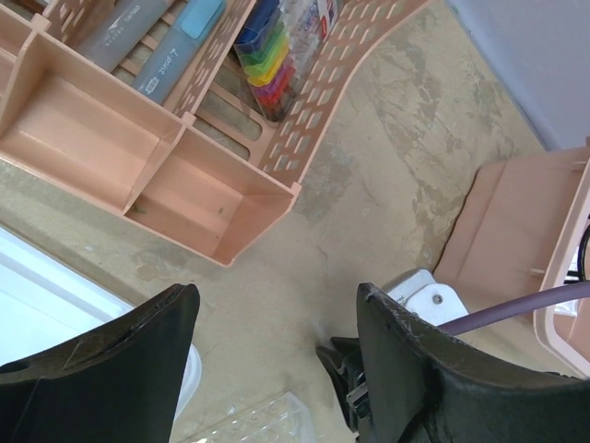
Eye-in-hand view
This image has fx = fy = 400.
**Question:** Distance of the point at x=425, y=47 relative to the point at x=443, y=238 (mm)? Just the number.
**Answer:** 213

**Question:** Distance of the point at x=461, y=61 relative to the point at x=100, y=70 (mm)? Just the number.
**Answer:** 401

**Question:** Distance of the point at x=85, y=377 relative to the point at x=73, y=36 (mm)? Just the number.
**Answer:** 264

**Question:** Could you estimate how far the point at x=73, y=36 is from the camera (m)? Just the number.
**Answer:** 0.26

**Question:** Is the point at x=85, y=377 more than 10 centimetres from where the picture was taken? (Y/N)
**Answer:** N

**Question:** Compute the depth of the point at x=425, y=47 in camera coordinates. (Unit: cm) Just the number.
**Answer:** 43

